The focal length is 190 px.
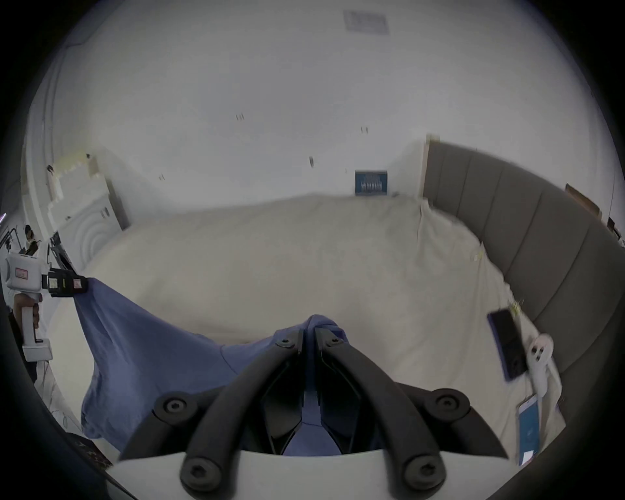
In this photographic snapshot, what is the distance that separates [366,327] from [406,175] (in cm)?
88.0

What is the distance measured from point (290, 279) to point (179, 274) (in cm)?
36.0

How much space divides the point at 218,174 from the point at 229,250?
0.606m

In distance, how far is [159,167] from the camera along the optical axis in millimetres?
849

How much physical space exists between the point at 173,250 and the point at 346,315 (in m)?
0.671

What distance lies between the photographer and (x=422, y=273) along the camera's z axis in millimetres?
398

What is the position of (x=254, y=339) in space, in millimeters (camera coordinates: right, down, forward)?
(-109, 167, 312)

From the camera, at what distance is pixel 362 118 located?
729 millimetres

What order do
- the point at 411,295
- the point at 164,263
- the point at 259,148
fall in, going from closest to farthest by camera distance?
1. the point at 411,295
2. the point at 164,263
3. the point at 259,148

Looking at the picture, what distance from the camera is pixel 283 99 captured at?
68.5 centimetres

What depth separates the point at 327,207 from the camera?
0.773 meters

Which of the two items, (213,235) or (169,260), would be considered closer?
(169,260)

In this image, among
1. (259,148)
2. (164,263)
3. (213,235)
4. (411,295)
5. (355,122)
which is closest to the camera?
(411,295)

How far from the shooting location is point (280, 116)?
0.738m

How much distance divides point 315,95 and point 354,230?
0.683 meters

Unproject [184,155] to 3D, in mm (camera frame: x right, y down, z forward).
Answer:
(-758, -563, 824)

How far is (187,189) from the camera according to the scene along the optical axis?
0.947 m

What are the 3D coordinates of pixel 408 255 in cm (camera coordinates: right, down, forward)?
(25.9, 1.3, 45.7)

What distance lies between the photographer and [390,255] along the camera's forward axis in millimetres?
467

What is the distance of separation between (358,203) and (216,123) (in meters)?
0.848

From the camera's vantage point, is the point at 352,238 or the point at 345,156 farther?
the point at 345,156

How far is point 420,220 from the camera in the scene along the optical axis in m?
0.592
